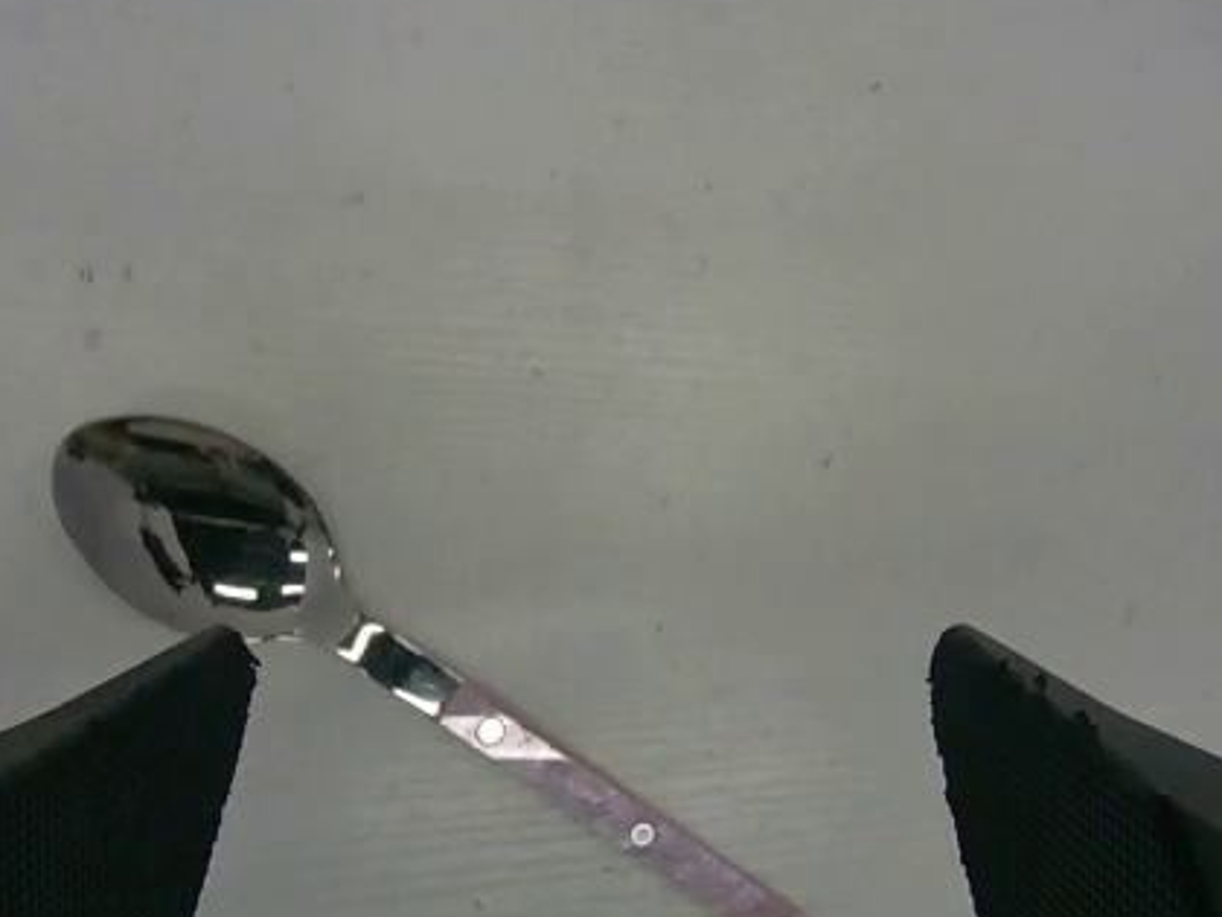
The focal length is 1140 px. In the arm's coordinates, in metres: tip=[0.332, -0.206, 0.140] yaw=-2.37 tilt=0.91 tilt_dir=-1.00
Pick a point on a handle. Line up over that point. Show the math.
Handle: at (466, 711)
Where the gripper would land: (466, 649)
Gap right in the image ≈ -0.001 m
Gap up in the image ≈ -0.015 m
Image right, in the arm's axes = (cos(yaw), sin(yaw)) = (cos(-2.37), sin(-2.37)) = (-0.717, -0.697)
Image up, in the arm's axes = (-sin(yaw), cos(yaw)) = (0.697, -0.717)
Move = gap right · image right + gap up · image up = -0.001 · (-0.717, -0.697) + (-0.015) · (0.697, -0.717) = (-0.010, 0.011) m
Target = tip + move = (0.332, -0.206) + (-0.010, 0.011) = (0.322, -0.195) m
Length of the move = √((-0.010)² + 0.011²) = 0.015 m
Lined up already (within 0.02 m)? 0.015 < 0.02, so yes
